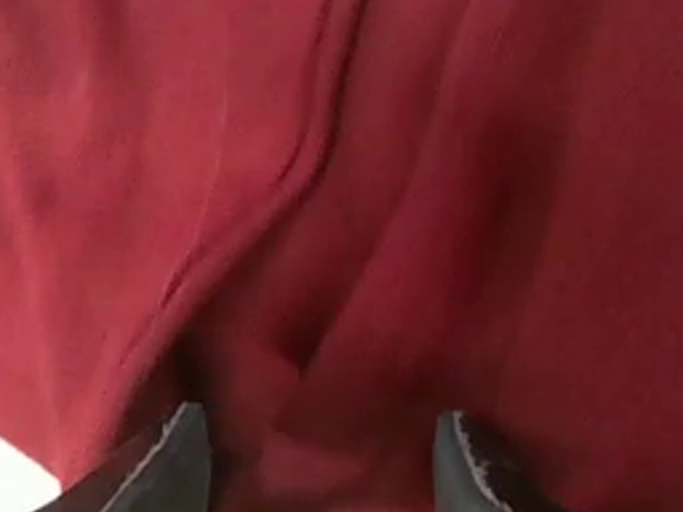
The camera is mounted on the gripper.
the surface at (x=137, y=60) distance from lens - 0.150 m.
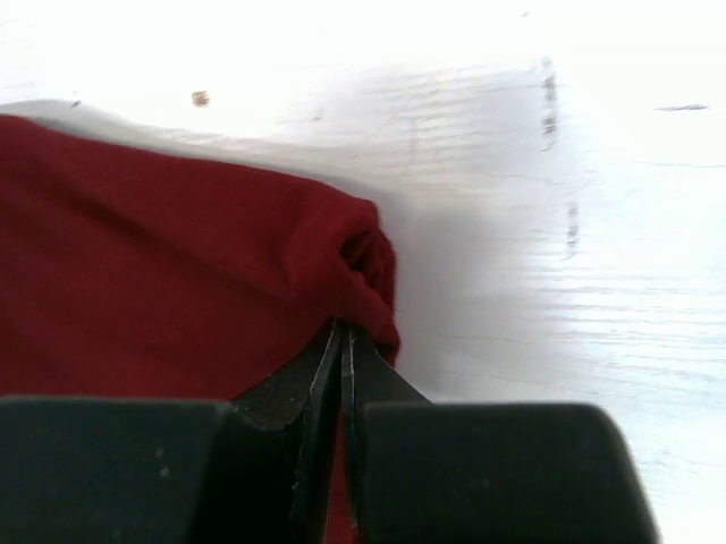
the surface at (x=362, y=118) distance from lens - 0.136 m.
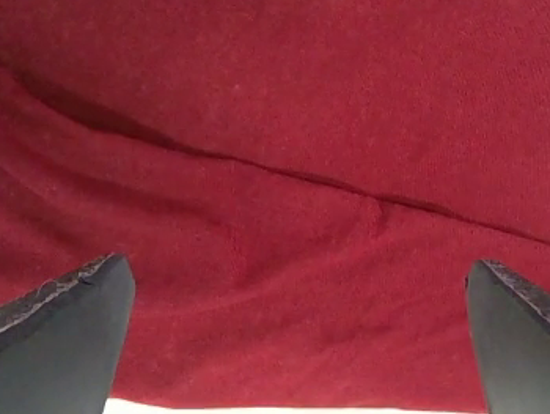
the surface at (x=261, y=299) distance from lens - 0.252 m.
